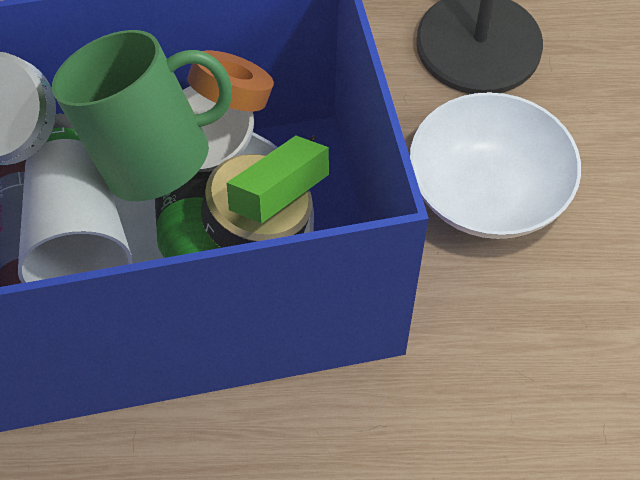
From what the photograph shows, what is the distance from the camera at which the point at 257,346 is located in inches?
39.84

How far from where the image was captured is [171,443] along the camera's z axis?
1042 millimetres

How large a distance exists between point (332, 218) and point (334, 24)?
175 millimetres

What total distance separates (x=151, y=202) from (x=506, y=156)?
0.330m

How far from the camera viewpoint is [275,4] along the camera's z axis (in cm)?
105.7

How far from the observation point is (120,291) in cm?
89.2

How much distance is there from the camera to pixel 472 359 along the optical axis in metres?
1.085

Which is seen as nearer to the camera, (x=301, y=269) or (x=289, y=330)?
(x=301, y=269)

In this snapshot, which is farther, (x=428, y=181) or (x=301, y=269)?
(x=428, y=181)

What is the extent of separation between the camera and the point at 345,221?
115.0 cm

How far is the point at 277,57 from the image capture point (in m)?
1.116

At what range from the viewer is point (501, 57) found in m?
1.235

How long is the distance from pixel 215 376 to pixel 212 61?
26.3 cm

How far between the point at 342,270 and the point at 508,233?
0.716ft

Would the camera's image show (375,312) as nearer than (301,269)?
No

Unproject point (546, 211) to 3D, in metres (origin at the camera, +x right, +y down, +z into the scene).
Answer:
(0.202, -0.025, 1.141)

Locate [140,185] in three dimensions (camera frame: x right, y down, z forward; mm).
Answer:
(-134, -41, 956)
